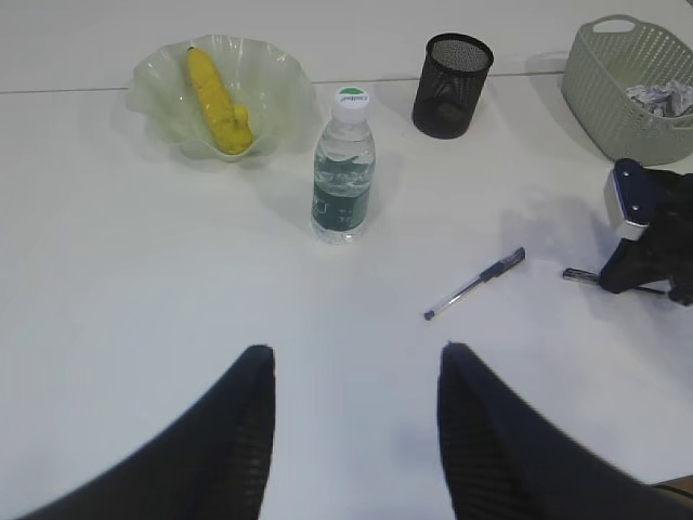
Give the depth of the sage-green basket at [607, 91] relative to the camera. [mm] Number only.
685
Give the depth of the pale green ruffled plate at [151, 91] relative to the camera. [mm] Number only.
645
Give the depth of the speckled yellow banana at [212, 95] relative to the camera. [mm] Number only.
648
Give the depth of the surface at [290, 356] relative to the camera. [mm] Number only.
499
